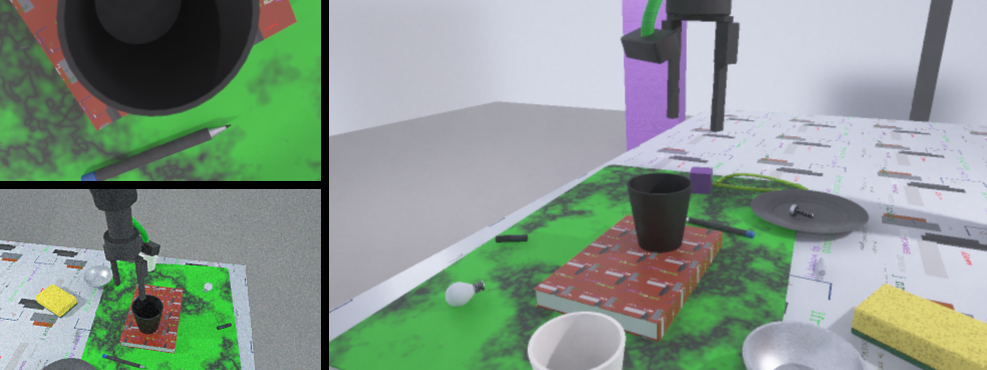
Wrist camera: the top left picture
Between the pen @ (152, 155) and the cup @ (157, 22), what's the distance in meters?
0.104
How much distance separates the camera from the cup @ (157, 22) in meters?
0.234
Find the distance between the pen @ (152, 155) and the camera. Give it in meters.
0.284
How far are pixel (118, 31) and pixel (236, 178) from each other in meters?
0.163
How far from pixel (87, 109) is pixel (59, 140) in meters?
0.047
